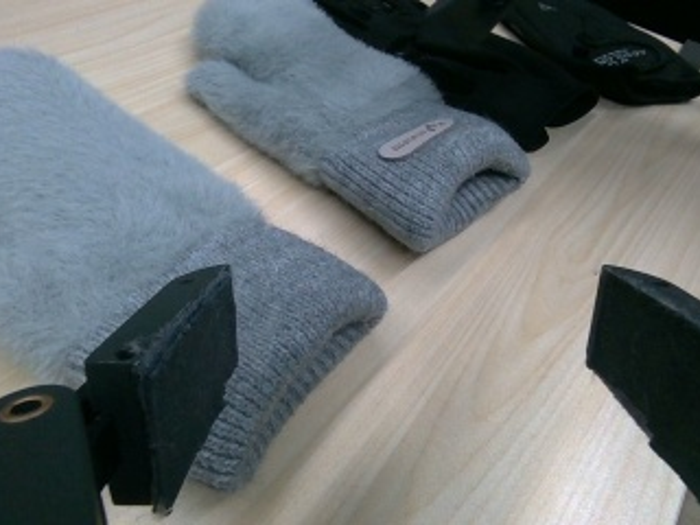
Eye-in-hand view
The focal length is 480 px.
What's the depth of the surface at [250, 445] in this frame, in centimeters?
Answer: 13.0
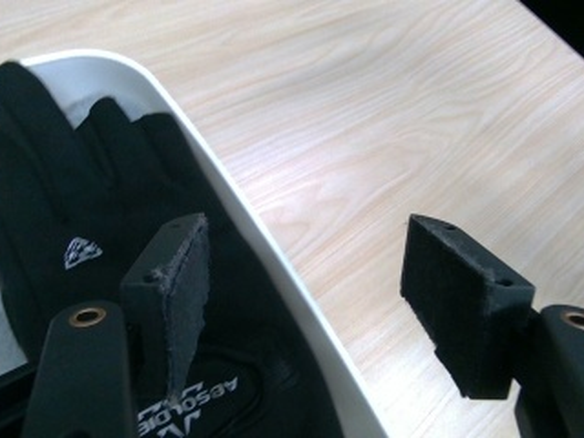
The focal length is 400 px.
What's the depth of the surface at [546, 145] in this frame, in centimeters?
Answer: 41.7
